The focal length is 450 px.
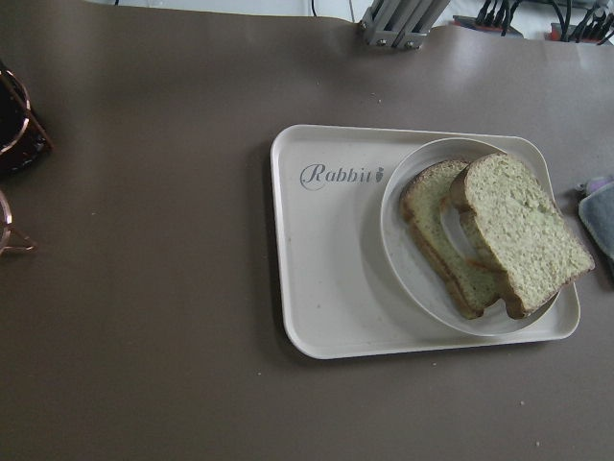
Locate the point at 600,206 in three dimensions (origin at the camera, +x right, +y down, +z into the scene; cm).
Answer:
(32.5, -3.0, 49.3)

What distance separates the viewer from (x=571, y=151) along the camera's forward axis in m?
0.521

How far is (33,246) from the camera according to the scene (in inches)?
14.02

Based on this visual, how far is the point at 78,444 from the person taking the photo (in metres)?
0.331

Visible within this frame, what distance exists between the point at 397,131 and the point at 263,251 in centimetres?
18.8

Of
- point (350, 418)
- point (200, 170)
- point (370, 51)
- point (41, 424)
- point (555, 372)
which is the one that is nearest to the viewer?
point (41, 424)

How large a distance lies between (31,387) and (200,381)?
0.405ft

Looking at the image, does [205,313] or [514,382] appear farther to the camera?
[514,382]

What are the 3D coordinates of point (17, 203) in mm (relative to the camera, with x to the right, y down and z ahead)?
(-236, -24, 363)

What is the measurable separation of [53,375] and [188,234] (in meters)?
0.148

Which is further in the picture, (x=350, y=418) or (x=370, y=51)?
(x=370, y=51)

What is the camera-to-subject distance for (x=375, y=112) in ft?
1.542

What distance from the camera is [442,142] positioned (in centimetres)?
45.2

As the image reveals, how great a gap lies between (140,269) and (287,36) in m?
0.280

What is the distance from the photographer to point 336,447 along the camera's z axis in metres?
0.374

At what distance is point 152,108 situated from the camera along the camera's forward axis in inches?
16.19

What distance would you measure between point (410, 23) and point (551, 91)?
20.9 cm

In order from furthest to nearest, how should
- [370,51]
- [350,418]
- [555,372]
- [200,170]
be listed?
[370,51], [555,372], [200,170], [350,418]

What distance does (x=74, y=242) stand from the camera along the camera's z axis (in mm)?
366

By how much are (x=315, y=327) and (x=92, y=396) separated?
0.604 feet

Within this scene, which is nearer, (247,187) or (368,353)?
(368,353)

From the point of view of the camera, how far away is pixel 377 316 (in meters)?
0.411

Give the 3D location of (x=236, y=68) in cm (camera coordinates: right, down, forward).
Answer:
(-7.0, -16.3, 44.3)
